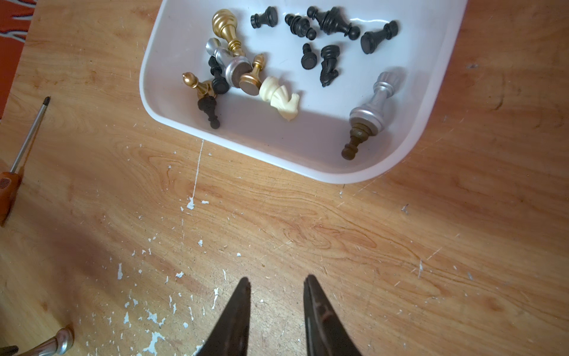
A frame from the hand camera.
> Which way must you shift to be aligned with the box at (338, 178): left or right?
My answer: right.
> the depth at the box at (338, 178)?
The depth is 12.3 cm.
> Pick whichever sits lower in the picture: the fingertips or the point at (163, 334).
The point at (163, 334) is lower in the picture.
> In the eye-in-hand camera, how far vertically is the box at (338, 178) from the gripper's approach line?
Just 3.0 cm up.
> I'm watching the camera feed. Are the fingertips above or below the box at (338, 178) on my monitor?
In the photo, the fingertips are below the box at (338, 178).
